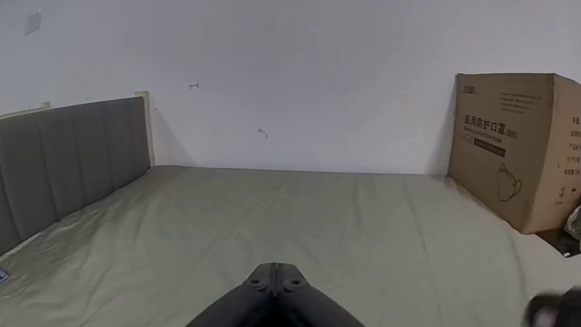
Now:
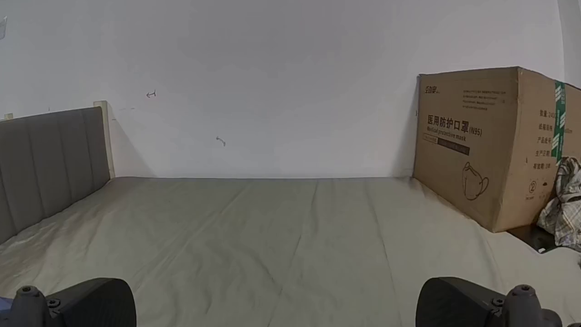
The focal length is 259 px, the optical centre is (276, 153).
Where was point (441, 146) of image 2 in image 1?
[477, 147]
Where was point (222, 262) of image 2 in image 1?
[272, 251]
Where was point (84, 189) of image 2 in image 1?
[125, 176]
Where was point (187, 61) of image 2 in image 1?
[231, 54]
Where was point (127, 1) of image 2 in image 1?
out of view
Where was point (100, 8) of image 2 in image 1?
[140, 0]
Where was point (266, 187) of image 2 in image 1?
[307, 180]
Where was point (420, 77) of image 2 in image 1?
[458, 77]
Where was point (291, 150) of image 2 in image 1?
[332, 144]
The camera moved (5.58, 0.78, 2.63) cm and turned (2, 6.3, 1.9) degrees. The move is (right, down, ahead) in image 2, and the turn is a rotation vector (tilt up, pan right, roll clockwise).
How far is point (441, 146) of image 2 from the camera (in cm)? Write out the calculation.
Same point in image 1: (477, 147)
Lens distortion: too large to triangulate
Depth ≈ 91.8 cm
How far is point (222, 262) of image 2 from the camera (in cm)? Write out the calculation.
Same point in image 1: (272, 251)
Lens distortion: too large to triangulate
Depth ≈ 53.7 cm
